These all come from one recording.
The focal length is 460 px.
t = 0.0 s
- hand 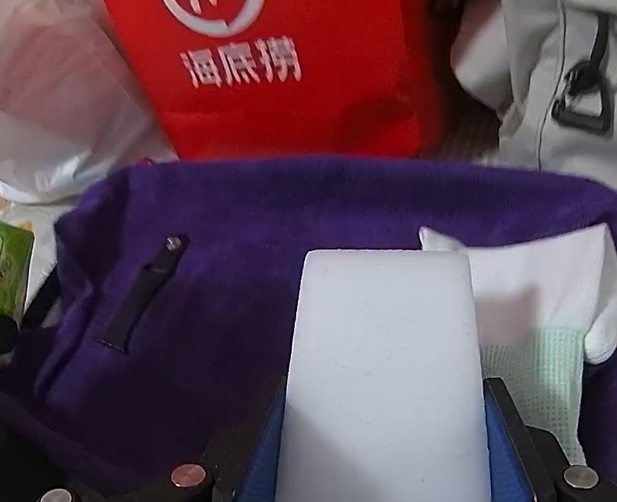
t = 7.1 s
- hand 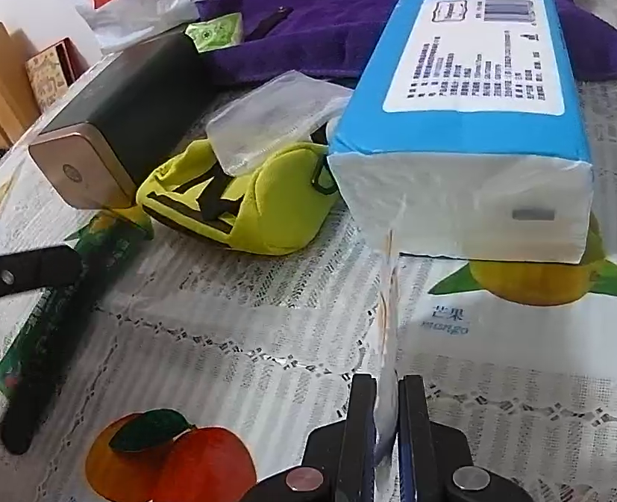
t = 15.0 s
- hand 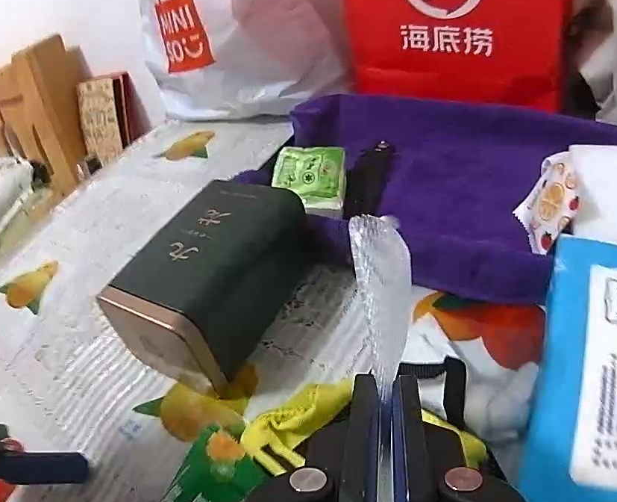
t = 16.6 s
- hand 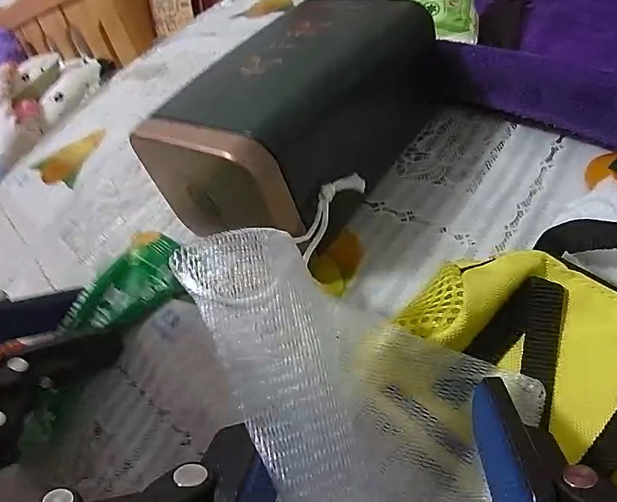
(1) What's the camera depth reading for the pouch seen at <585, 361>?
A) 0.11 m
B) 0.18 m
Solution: A
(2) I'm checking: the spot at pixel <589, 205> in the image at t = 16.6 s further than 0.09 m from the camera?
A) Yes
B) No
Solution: A
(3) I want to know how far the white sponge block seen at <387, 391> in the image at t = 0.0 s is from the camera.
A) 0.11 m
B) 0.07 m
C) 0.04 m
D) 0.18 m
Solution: A
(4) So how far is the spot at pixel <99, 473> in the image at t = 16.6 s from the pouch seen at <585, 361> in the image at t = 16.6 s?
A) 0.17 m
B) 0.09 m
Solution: A
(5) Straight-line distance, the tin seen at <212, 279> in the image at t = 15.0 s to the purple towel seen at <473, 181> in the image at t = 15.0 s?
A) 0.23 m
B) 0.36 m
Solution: A
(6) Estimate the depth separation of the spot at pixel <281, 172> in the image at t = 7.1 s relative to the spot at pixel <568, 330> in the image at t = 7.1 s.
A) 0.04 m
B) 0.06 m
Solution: B
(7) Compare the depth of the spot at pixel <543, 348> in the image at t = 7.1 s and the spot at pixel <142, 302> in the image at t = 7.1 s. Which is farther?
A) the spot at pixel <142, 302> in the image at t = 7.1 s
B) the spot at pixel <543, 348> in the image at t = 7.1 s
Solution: A
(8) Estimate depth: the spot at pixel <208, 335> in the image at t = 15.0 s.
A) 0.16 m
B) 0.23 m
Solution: B
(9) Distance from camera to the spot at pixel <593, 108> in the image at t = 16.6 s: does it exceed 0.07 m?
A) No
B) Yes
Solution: B
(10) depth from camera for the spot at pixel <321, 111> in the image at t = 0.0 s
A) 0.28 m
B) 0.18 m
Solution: A
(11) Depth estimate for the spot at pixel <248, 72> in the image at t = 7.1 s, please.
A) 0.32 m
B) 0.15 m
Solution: A
